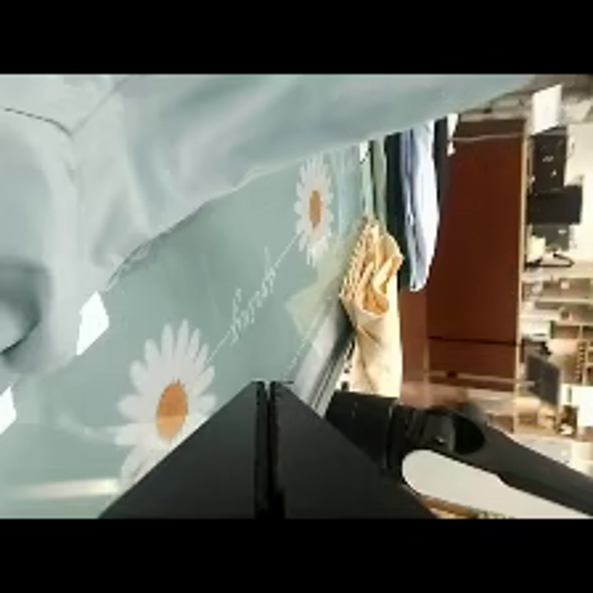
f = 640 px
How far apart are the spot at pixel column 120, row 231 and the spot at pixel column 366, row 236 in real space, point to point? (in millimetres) 558
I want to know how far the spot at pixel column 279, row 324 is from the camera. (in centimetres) 60.8
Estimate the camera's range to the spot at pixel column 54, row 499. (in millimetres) 332
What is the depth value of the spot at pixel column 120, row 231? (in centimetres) 36.5
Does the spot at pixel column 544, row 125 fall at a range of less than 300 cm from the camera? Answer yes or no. no
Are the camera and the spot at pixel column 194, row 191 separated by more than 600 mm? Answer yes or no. no
